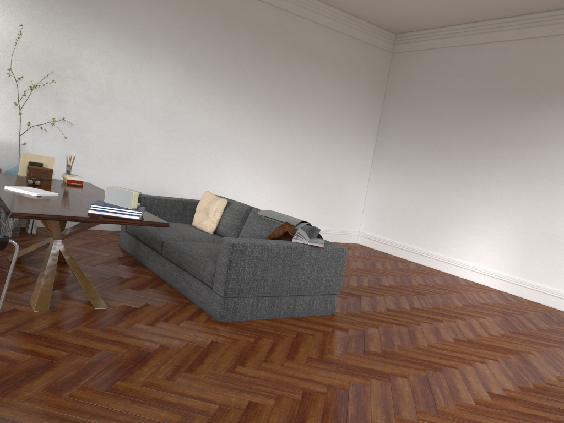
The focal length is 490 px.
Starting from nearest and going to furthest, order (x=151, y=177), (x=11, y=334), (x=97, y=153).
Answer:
(x=11, y=334), (x=97, y=153), (x=151, y=177)

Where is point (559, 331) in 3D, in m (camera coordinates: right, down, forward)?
(3.03, 1.19, 5.34)

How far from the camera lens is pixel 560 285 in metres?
6.50

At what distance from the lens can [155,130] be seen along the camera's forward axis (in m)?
6.85

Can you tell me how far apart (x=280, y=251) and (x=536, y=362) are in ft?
7.80

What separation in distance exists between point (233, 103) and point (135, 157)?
173 cm

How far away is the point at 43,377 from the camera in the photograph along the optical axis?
256 cm

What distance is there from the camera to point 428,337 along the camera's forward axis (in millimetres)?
4340

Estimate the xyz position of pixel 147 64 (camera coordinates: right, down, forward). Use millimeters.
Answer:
(-1816, -2132, 6611)

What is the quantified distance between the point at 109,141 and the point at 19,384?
459 cm

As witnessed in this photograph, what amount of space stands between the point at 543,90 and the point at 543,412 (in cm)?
519

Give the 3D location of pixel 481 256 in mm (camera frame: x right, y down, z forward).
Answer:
(3037, 531, 7449)

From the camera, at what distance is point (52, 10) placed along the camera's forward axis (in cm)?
585

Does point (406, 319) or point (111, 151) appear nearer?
point (406, 319)

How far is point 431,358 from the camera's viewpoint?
12.5 feet

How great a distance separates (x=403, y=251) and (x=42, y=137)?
5932mm

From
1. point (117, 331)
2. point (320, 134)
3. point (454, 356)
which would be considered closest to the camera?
point (117, 331)

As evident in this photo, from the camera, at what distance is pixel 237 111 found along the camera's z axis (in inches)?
296

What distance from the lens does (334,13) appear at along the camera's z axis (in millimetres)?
8165

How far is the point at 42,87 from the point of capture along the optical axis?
19.5 ft

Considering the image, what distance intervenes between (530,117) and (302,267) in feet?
15.6

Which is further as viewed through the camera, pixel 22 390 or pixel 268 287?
pixel 268 287

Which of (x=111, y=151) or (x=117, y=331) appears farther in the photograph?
(x=111, y=151)
